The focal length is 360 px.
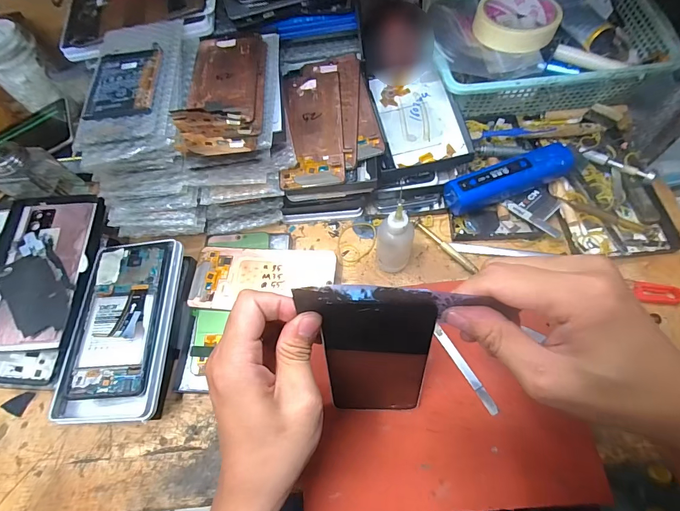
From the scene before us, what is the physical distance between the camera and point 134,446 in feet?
1.122

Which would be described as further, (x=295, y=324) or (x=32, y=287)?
(x=32, y=287)

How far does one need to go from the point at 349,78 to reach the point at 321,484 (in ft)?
1.367

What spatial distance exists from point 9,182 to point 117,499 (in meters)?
0.364

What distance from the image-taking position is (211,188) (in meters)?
0.380

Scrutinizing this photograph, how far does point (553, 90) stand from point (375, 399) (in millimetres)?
406

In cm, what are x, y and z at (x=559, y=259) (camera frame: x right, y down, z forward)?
(12.3, 0.3, 20.1)

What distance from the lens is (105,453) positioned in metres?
0.342

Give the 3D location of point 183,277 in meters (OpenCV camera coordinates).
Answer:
(-0.175, 0.025, 0.396)

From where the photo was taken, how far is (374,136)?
38.4 centimetres

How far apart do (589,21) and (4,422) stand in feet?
2.505

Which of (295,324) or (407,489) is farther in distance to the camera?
(407,489)

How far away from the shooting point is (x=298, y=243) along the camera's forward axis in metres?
0.424

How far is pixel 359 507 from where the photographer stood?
11.79 inches

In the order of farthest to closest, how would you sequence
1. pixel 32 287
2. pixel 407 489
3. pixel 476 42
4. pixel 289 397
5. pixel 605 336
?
pixel 476 42, pixel 32 287, pixel 407 489, pixel 289 397, pixel 605 336

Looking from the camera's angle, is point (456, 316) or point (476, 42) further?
point (476, 42)

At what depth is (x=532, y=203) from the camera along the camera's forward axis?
15.64 inches

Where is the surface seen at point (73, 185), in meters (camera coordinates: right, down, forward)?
(-0.347, -0.091, 0.461)

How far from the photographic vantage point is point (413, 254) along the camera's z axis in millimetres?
404

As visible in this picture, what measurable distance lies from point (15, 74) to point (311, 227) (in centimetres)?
41.6

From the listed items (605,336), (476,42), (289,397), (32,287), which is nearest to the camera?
(605,336)

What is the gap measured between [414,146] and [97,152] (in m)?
0.321

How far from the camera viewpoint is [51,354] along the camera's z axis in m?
0.363
